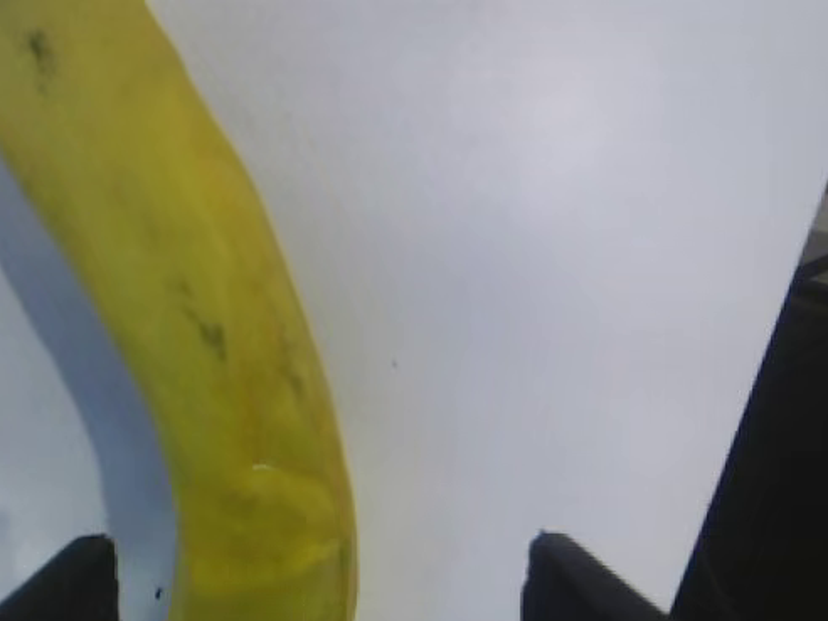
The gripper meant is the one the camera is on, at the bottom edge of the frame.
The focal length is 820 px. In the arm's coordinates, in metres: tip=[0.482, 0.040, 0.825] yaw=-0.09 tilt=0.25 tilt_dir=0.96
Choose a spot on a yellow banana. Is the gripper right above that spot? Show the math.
Yellow banana: pixel (83, 96)
Spot straight below the gripper: (306, 547)
Gap right in the image ≈ -0.035 m
Gap up in the image ≈ 0.072 m
Image right, in the arm's axes = (cos(yaw), sin(yaw)) = (cos(-0.09), sin(-0.09)) = (0.996, -0.090)
Image up, in the arm's axes = (-sin(yaw), cos(yaw)) = (0.090, 0.996)
Move = gap right · image right + gap up · image up = -0.035 · (0.996, -0.090) + 0.072 · (0.090, 0.996) = (-0.028, 0.075) m
Target = tip + move = (0.482, 0.040) + (-0.028, 0.075) = (0.454, 0.115) m
Distance to move = √((-0.028)² + 0.075²) = 0.080 m
Lined up (within 0.02 m)? 0.080 ≥ 0.02, so no
